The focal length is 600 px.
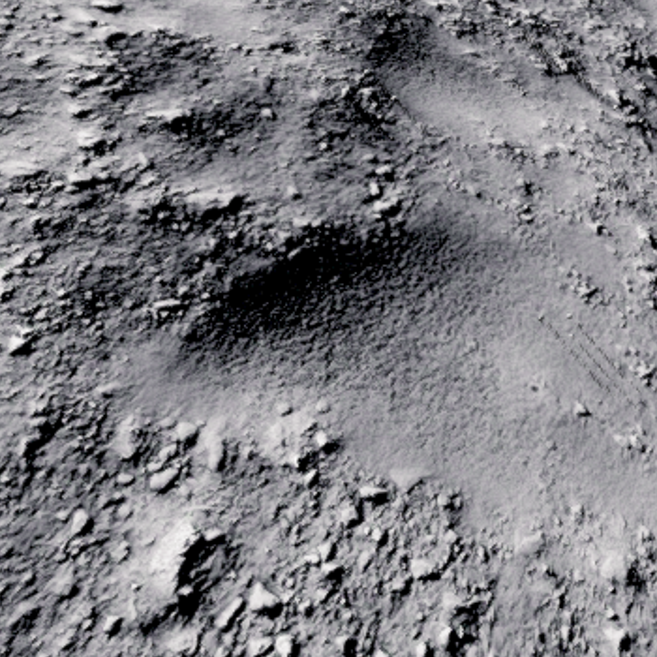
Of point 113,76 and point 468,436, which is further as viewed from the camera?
point 113,76

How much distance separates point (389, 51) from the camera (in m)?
2.93

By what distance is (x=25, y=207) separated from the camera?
1.72 meters

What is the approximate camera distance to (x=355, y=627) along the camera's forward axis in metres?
1.31

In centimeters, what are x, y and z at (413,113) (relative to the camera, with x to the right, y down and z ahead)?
(38, -95, 265)

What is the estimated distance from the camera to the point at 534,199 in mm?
2532

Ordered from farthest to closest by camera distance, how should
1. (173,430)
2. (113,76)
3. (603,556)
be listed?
(113,76) → (603,556) → (173,430)

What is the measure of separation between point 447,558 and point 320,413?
48 cm

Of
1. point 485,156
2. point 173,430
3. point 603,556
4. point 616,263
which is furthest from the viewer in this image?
point 485,156

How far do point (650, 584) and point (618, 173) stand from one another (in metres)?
2.05

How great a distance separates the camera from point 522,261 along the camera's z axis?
2253 mm

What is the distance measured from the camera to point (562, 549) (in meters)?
1.57

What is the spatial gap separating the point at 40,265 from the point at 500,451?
4.45ft

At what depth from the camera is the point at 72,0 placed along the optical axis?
2.37 m

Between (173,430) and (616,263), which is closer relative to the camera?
(173,430)

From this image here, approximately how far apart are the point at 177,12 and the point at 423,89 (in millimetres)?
1125

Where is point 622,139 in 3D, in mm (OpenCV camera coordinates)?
(1583, -1013, 3149)

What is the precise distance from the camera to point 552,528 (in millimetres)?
1601

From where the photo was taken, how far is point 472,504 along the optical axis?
1.57 metres

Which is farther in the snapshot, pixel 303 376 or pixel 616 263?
pixel 616 263

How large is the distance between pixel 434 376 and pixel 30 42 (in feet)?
5.91

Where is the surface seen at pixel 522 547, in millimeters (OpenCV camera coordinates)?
(509, 571, 1542)

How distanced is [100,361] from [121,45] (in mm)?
1396
